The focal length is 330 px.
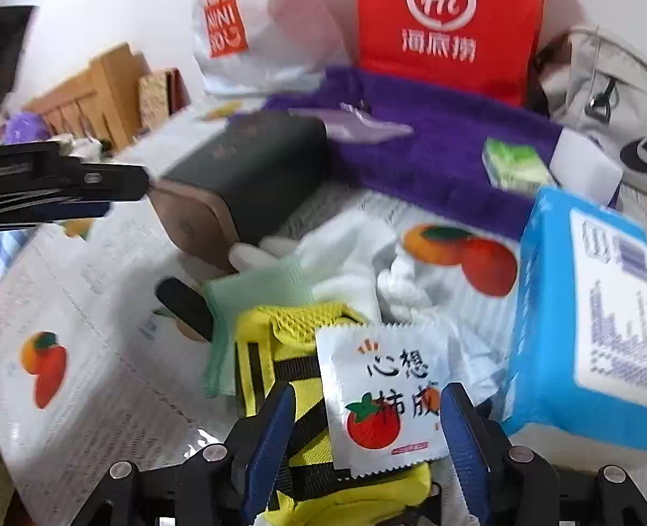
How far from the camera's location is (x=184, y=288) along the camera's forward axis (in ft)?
0.720

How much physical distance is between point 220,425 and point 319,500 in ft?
0.248

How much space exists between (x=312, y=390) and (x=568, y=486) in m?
0.109

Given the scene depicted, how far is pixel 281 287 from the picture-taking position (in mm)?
167

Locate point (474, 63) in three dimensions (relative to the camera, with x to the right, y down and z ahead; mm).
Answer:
(169, -250, 320)

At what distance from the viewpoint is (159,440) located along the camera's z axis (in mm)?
150

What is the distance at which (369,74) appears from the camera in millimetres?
390

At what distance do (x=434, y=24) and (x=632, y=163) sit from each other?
289mm

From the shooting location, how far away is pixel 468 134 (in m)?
0.327

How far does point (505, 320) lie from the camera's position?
0.178 metres

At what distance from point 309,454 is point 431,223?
0.183m

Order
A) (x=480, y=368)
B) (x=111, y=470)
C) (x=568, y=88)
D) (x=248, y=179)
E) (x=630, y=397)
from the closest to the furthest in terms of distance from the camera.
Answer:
1. (x=111, y=470)
2. (x=630, y=397)
3. (x=480, y=368)
4. (x=248, y=179)
5. (x=568, y=88)

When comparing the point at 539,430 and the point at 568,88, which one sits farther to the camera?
the point at 568,88

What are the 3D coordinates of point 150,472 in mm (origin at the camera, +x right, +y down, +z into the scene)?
(-49, 53, 67)

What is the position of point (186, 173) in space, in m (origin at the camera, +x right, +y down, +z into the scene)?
(-0.093, -0.062, 0.206)

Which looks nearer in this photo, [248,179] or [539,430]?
[539,430]

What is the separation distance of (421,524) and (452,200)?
0.685ft

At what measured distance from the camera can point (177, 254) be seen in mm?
245

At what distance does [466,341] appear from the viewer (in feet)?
0.500

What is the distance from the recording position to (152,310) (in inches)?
8.25

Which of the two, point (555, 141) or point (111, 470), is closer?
point (111, 470)

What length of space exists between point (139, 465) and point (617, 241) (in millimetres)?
302

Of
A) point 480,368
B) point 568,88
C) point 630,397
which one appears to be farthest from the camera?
point 568,88
